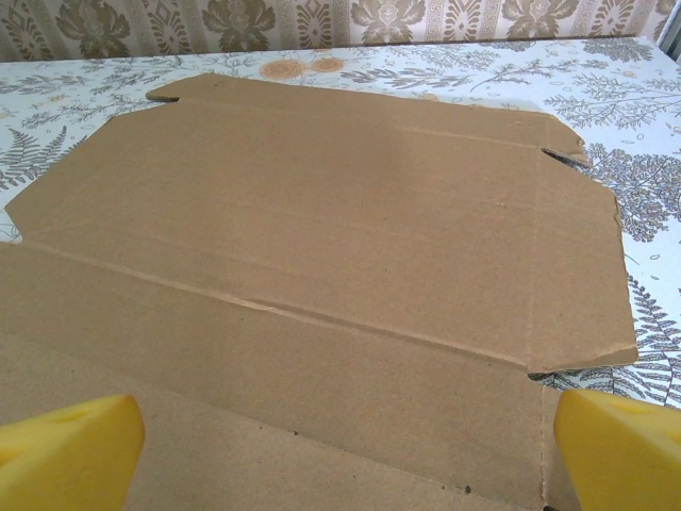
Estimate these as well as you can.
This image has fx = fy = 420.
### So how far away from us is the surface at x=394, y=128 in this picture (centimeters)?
30.2 centimeters.

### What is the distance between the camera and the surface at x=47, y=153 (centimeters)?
29.8 centimeters, roughly.

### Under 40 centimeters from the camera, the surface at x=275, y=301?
yes

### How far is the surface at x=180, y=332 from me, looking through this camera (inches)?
The surface at x=180, y=332 sits about 7.7 inches away.

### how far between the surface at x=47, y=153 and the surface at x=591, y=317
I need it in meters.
They're about 0.362 meters apart.

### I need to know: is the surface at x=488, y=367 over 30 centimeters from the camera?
no

